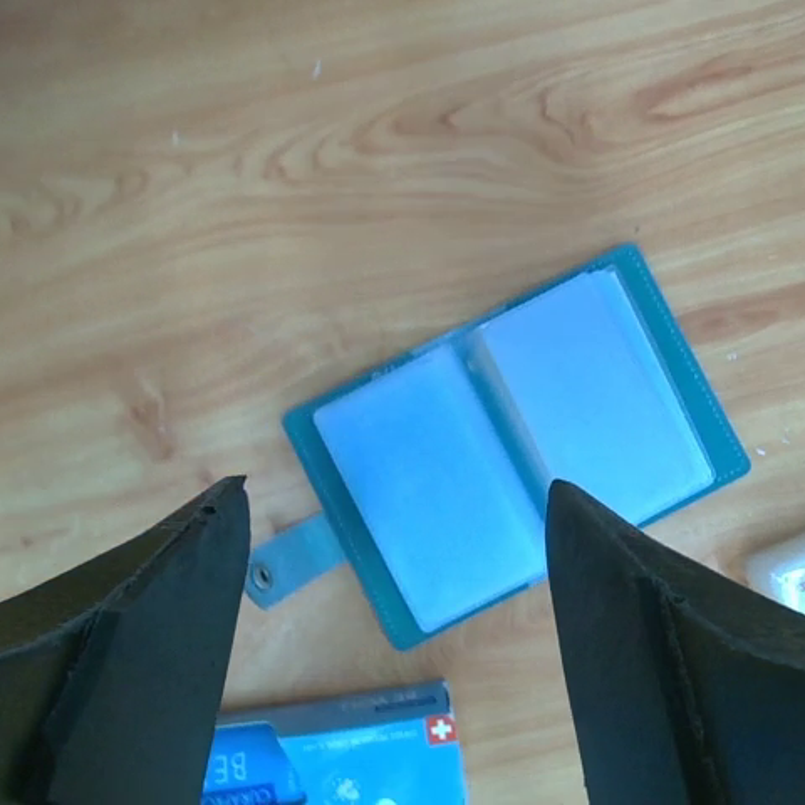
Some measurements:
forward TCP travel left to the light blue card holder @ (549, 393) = 0.102 m
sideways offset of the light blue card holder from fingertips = right: 0.058 m
